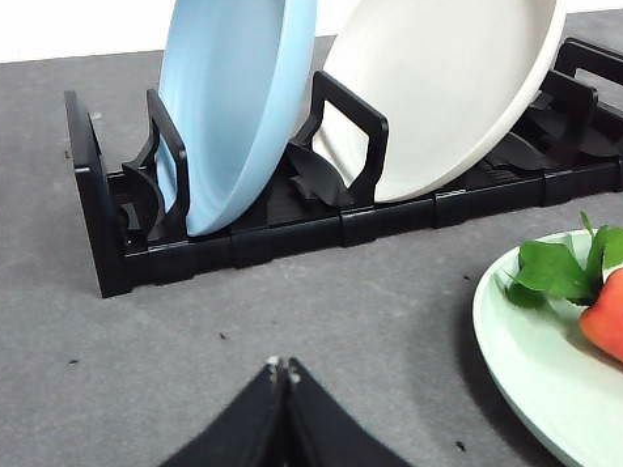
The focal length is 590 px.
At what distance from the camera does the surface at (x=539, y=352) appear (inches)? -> roughly 11.3 in
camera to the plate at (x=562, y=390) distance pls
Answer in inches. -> roughly 10.5 in
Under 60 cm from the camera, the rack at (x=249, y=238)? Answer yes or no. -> yes
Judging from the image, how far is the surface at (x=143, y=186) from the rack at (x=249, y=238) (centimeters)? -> roughly 9.0 cm
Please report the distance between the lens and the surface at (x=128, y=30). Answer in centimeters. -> roughly 68.9 cm
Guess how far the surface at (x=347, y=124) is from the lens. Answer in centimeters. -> roughly 44.7 cm
